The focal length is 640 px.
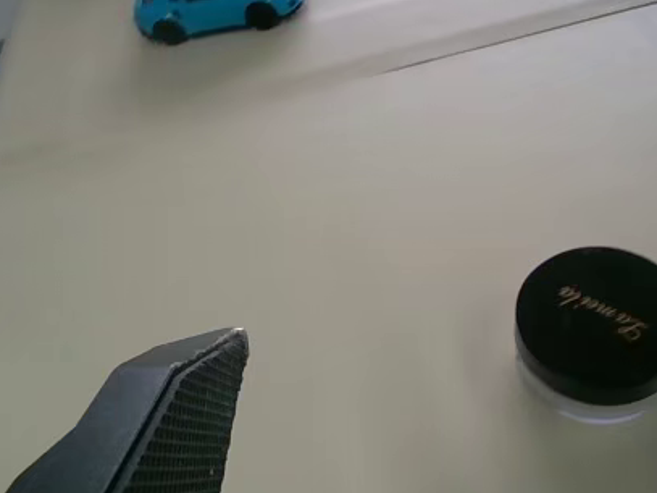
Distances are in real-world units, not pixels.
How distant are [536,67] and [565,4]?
5.4 centimetres

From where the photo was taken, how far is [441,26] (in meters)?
0.35

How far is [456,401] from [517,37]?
0.21 m

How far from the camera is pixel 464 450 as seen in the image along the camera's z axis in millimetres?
193

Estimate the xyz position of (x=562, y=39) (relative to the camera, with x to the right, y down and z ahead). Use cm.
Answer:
(11.9, -10.5, 31.6)

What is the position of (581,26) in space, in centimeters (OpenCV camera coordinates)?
(13.0, -11.3, 31.8)

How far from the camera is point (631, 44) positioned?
0.30 m

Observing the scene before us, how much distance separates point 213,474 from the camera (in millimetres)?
86

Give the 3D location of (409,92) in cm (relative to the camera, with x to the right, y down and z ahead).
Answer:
(4.1, -7.7, 32.0)

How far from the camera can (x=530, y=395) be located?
201 mm

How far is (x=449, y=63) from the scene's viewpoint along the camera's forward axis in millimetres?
327

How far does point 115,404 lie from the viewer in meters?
0.07

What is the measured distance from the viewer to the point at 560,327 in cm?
18.3

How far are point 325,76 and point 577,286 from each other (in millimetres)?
205

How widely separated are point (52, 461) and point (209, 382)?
0.02m

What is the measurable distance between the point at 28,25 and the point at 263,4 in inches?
8.38

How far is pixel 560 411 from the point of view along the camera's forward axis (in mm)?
194
